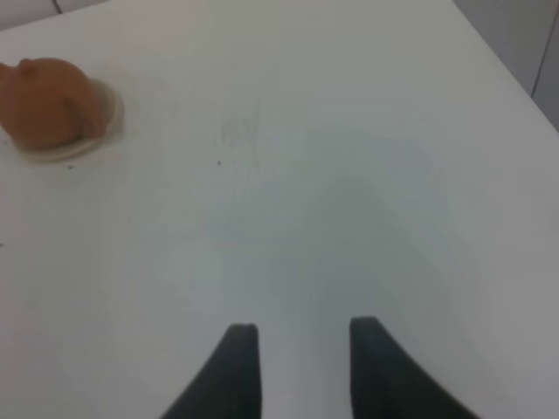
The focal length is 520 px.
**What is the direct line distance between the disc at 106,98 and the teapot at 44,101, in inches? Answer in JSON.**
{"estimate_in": 3.5}

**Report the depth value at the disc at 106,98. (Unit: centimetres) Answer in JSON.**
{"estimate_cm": 54.9}

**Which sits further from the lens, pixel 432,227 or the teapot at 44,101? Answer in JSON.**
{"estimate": "teapot at 44,101"}

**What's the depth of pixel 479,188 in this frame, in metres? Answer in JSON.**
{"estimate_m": 0.420}

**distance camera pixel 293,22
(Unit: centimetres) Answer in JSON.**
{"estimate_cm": 59.6}

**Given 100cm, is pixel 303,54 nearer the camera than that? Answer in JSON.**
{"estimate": true}

